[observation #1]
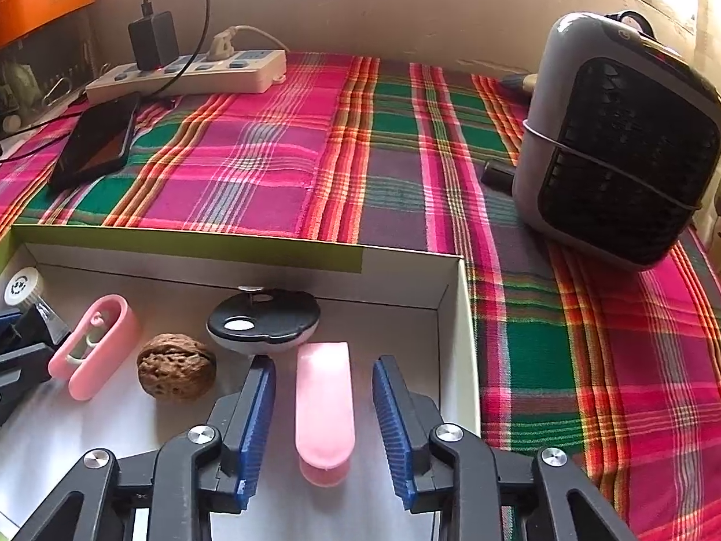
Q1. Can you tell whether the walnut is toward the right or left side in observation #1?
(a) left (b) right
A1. a

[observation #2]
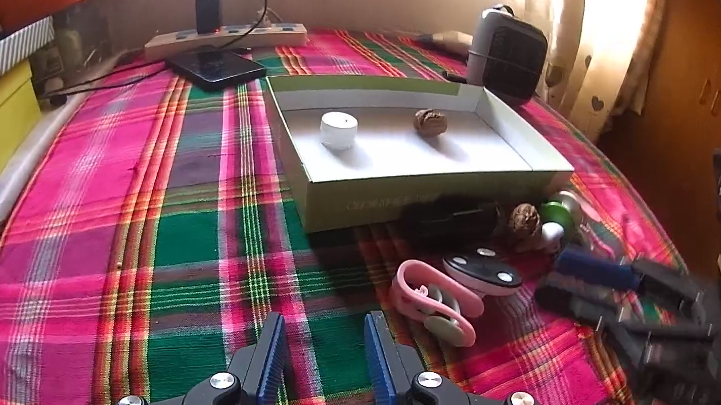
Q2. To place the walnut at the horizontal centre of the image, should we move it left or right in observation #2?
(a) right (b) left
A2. b

